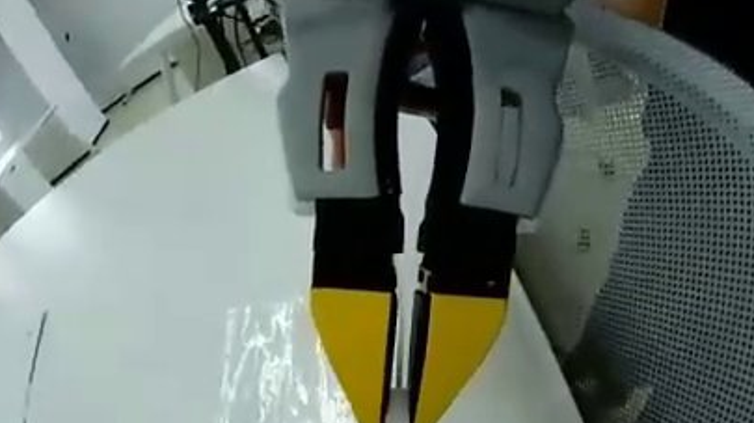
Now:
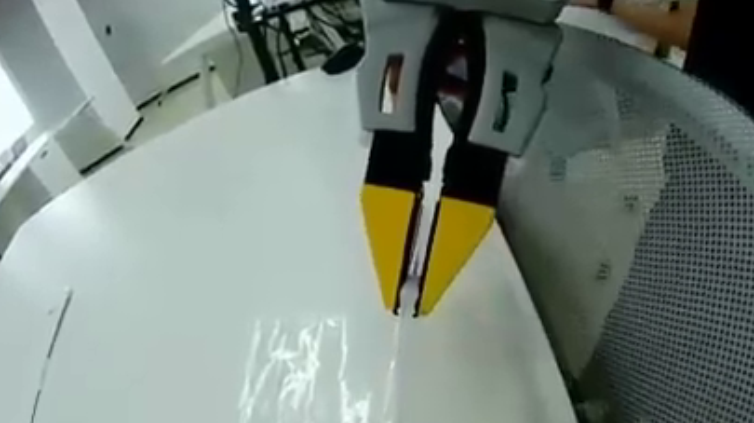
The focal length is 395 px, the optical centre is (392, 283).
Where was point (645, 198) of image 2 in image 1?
[623, 159]
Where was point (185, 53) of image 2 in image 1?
[145, 51]
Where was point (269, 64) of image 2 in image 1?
[228, 54]
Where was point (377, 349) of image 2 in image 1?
hidden
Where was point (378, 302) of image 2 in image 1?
hidden
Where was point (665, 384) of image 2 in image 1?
[660, 355]
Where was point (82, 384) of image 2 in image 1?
[69, 403]
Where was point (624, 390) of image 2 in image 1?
[618, 363]
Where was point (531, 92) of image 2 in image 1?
moved
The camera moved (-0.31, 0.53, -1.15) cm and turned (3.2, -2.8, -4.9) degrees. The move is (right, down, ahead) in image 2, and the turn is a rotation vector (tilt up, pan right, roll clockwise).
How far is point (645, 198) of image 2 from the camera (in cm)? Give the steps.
Same point in image 1: (623, 159)
Lens distortion: too large to triangulate
Depth ≈ 20.4 cm
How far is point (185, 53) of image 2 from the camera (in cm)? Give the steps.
Same point in image 1: (145, 51)
Lens distortion: too large to triangulate
Depth ≈ 166.3 cm
